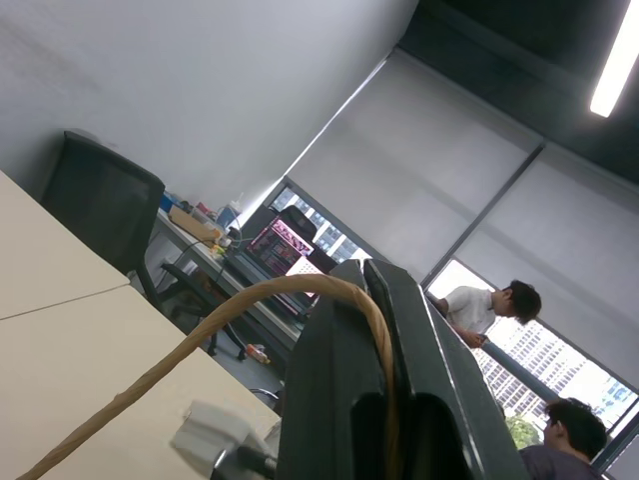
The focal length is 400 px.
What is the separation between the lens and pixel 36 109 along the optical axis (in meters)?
0.863

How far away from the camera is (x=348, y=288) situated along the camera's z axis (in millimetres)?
69

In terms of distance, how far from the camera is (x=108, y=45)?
88.3 centimetres

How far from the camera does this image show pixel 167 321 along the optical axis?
65.0 cm

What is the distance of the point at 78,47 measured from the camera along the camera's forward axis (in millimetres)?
847

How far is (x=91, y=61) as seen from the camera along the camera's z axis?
880 millimetres

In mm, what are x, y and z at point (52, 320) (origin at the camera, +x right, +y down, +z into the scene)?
(-296, 85, 434)

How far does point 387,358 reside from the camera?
6.0 centimetres

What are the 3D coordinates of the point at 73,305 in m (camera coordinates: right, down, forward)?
(-0.305, 0.077, 0.487)

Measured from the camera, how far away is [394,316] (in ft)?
0.218

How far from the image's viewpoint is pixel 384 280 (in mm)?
76

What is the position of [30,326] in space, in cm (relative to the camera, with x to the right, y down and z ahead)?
(-29.6, 8.5, 40.1)
